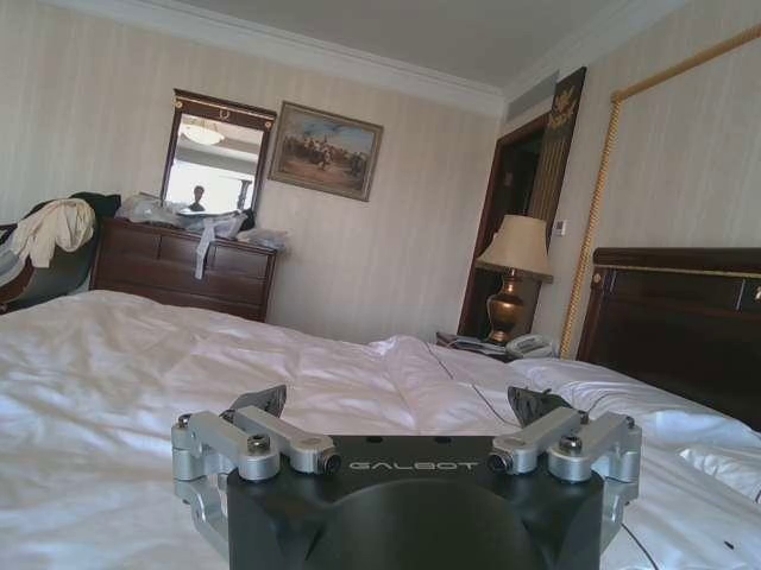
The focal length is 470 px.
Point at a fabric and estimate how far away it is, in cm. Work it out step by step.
Pixel: (64, 222)
Opposite edges: (39, 210), (65, 251)
Apparent size = sqrt((65 - 39)**2 + (251 - 210)**2) = 49 px
True size ~ 29.7 cm
Distance = focal length * true size / apparent size = 470 * 29.7 / 49 = 284.9 cm
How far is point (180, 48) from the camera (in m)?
3.491
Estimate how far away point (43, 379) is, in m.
0.818
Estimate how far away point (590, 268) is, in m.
2.334
